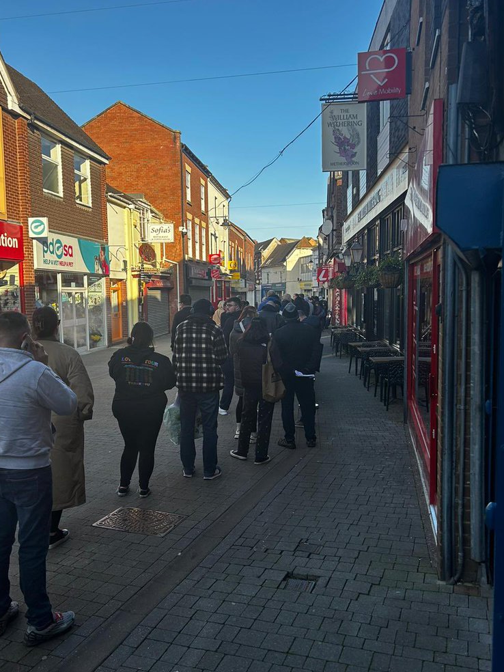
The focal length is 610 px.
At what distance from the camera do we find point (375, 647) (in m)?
3.32

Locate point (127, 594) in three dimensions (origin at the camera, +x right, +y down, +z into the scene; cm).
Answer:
(-82, 169, 394)

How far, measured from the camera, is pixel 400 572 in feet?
13.7

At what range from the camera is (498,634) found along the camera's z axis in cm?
197

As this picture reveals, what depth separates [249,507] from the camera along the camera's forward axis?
5.53 meters

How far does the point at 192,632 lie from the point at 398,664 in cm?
116

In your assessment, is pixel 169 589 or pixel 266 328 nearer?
pixel 169 589

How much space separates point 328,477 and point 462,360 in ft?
9.59

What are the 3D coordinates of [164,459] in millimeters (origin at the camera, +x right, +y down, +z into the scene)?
(-1043, 1471, 7183)

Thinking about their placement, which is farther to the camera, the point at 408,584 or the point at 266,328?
the point at 266,328

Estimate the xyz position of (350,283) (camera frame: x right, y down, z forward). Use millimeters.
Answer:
(2903, -1550, 18167)

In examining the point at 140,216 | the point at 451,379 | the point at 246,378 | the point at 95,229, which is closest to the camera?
the point at 451,379

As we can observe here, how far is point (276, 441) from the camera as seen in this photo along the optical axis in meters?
8.03

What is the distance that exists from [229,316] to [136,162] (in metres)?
24.4

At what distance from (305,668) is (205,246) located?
3773 cm

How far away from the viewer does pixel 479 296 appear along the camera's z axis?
11.3 feet

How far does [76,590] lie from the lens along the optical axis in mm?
4011

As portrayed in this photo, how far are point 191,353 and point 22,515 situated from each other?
3075 millimetres

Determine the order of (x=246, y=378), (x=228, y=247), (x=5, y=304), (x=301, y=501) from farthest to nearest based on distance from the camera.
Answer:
1. (x=228, y=247)
2. (x=5, y=304)
3. (x=246, y=378)
4. (x=301, y=501)

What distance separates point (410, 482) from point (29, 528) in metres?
4.06

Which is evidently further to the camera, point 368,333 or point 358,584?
point 368,333

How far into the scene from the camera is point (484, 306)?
11.2 feet

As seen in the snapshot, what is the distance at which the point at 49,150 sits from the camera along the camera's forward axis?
56.5 feet
